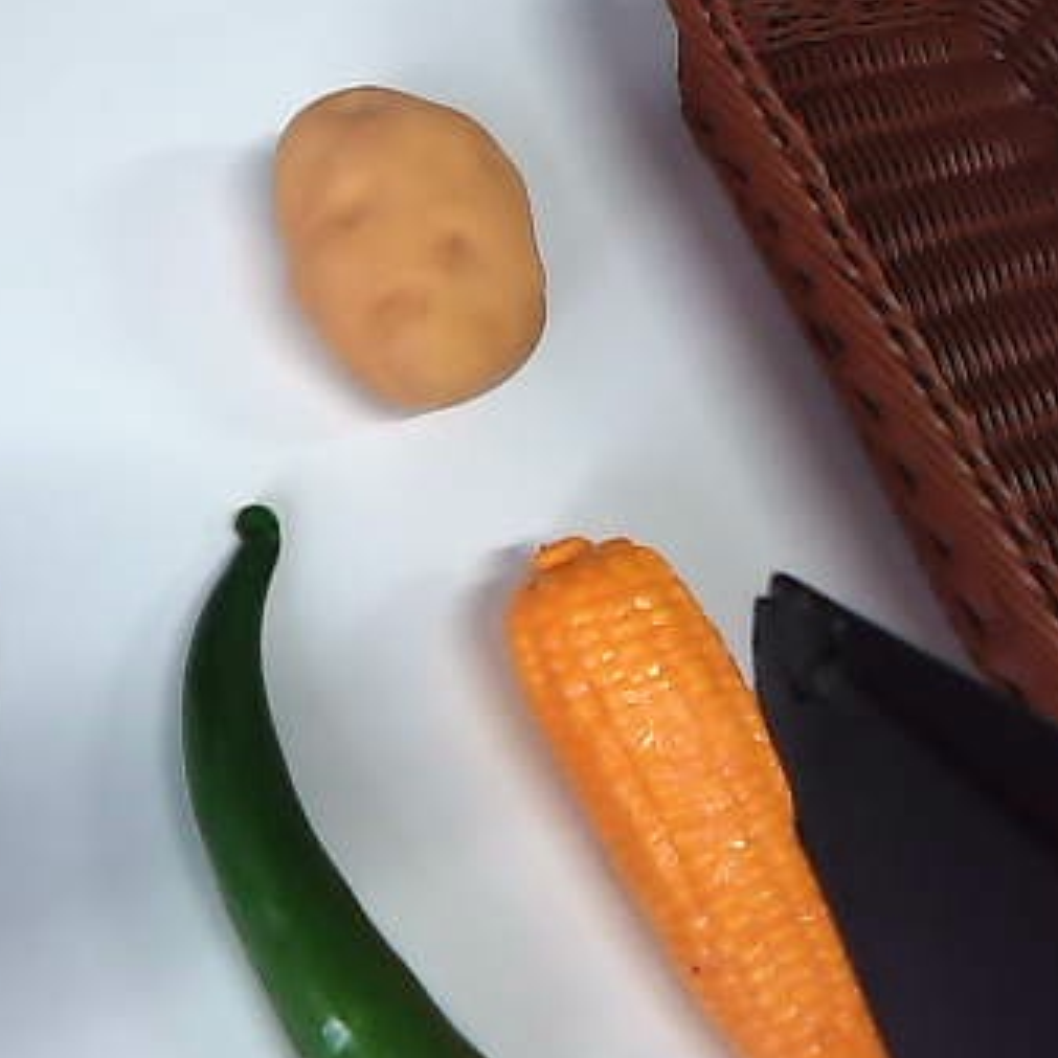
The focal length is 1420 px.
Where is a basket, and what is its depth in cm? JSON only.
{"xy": [1043, 280], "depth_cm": 44.9}
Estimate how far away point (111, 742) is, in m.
0.335
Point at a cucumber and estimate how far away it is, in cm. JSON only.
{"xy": [293, 858], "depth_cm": 28.9}
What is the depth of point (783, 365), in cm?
43.4
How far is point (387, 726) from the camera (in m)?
0.354
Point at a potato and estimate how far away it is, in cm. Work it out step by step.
Position in the image: (412, 246)
Edges: (369, 89), (445, 410)
Apparent span = sqrt((445 - 369)^2 + (410 - 89)^2) = 330 px
Physical span: about 8.7 cm
Depth = focal length * physical span / apparent span = 1420 * 8.7 / 330 = 37.4 cm
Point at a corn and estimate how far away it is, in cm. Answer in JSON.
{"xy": [695, 792], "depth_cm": 30.2}
